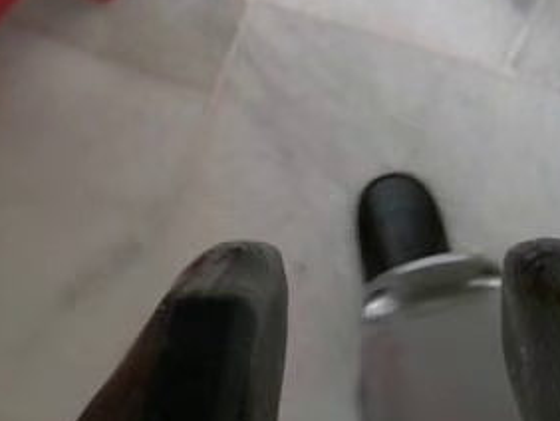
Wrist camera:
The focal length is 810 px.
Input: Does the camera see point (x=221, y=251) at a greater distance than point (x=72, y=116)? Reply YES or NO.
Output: NO
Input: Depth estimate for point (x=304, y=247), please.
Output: Depth: 684 mm.
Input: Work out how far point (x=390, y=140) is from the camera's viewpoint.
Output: Close to 668 mm.
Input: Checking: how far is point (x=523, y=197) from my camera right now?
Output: Around 651 mm.
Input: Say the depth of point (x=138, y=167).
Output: It's 701 mm away.
